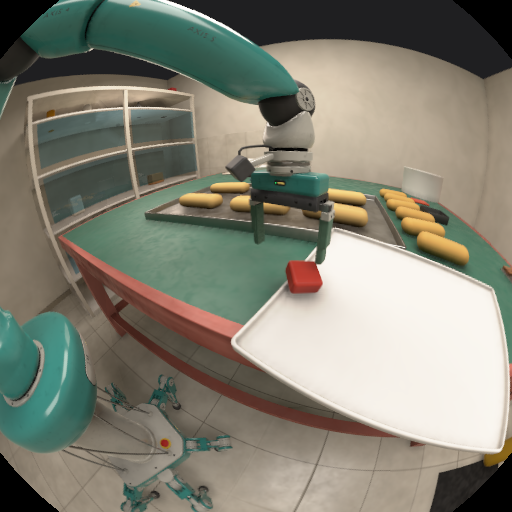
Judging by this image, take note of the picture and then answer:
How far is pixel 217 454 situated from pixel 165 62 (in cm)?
122.0

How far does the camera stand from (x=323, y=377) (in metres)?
0.188

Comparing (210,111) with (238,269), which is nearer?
(238,269)

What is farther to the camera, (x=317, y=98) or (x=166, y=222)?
(x=317, y=98)

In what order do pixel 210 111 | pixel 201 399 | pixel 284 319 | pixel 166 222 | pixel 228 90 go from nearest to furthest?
pixel 228 90
pixel 284 319
pixel 166 222
pixel 201 399
pixel 210 111

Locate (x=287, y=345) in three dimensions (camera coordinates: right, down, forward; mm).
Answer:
(41, 116, 231)

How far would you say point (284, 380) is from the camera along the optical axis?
0.602 feet

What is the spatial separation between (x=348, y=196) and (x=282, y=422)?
43.62 inches

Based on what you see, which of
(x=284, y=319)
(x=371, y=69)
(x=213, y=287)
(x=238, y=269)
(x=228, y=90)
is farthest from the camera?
(x=371, y=69)

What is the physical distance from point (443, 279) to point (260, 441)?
977mm

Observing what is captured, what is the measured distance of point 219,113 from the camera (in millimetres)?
2046

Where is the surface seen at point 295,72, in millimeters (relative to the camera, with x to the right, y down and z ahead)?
(440, -2043, 1447)

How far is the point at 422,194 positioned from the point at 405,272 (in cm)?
133.8

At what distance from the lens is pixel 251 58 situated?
4.99 inches

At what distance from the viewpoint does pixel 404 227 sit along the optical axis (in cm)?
51.5

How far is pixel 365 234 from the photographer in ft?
1.658

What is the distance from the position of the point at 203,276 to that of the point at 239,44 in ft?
1.259

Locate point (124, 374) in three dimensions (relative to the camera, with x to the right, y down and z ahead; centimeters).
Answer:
(-85.2, 76.8, 89.1)

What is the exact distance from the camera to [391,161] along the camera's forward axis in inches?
61.04

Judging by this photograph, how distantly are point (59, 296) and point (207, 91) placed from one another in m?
3.199

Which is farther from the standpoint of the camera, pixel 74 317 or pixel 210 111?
pixel 210 111

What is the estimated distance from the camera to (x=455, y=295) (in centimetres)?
23.1

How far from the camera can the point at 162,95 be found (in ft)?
4.847
